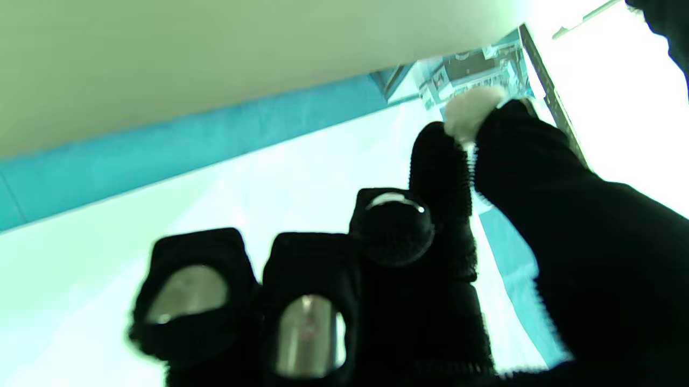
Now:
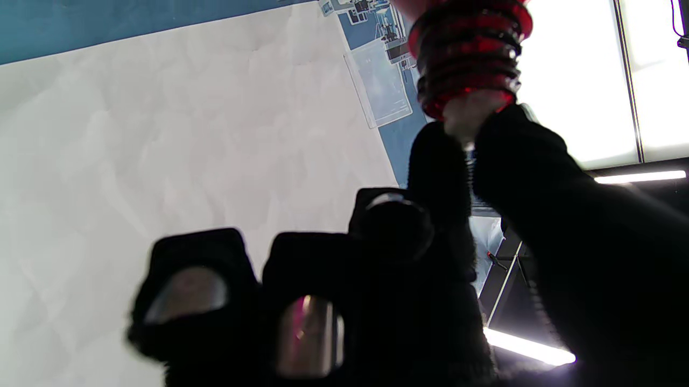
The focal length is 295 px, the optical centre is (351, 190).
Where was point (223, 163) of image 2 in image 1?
hidden
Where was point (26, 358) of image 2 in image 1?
out of view
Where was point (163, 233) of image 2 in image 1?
hidden
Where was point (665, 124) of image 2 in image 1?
out of view
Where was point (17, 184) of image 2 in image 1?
hidden
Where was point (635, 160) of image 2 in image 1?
out of view
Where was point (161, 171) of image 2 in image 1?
hidden
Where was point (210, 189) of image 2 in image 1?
hidden
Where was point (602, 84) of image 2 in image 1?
out of view
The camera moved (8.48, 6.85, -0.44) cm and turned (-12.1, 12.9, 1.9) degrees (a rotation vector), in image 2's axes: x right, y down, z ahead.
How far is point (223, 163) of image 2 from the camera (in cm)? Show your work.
In image 1: hidden, so can't triangulate
Depth by eye ≈ 55.7 cm
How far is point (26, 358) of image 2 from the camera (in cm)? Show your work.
In image 1: out of view, so can't triangulate
Depth by eye ≈ 37.9 cm
